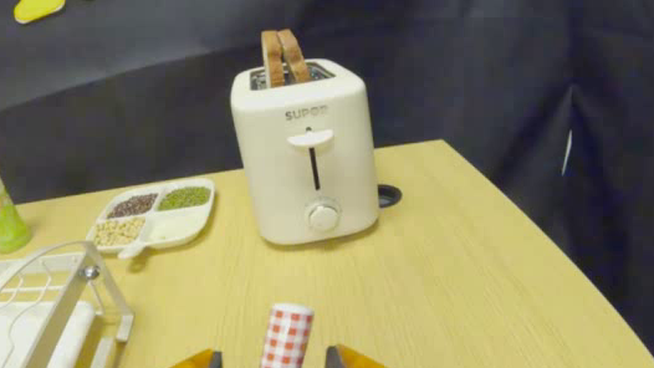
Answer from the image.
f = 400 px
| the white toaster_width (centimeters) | 11.1 |
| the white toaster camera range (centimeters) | 31.6 |
